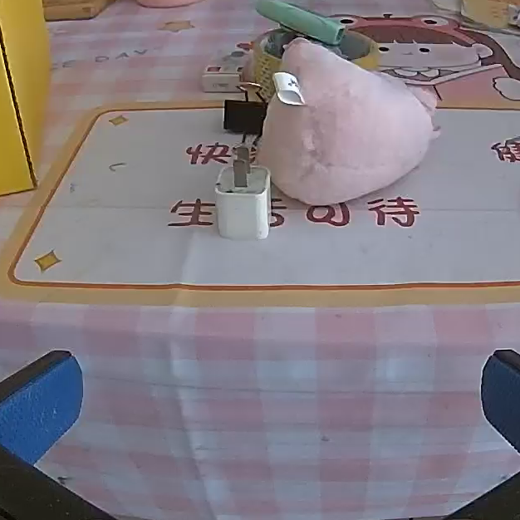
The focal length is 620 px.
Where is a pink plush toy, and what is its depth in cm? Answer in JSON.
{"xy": [343, 142], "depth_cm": 30.0}
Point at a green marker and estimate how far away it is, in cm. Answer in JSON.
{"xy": [301, 17], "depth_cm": 43.2}
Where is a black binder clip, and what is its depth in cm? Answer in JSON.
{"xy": [242, 115], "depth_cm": 40.0}
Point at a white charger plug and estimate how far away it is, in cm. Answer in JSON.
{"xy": [242, 200], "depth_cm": 30.2}
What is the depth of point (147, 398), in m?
0.284
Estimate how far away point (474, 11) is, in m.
0.608
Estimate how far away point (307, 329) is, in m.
0.264
